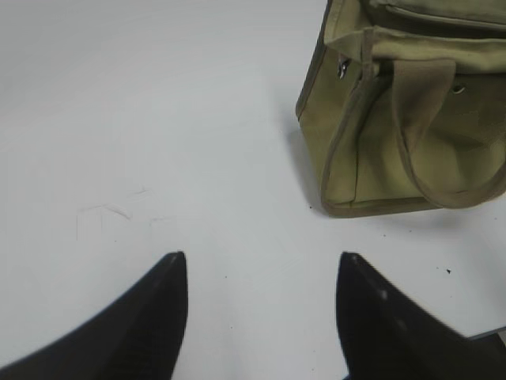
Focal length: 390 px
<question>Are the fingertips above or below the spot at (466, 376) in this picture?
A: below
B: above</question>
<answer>B</answer>
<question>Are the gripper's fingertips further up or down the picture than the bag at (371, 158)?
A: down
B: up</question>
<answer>A</answer>
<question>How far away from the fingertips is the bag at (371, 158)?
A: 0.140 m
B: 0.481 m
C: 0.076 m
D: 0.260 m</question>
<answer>D</answer>
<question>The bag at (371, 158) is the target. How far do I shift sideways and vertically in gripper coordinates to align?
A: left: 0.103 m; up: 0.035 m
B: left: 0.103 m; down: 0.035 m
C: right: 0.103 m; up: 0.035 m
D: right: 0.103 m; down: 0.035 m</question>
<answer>D</answer>
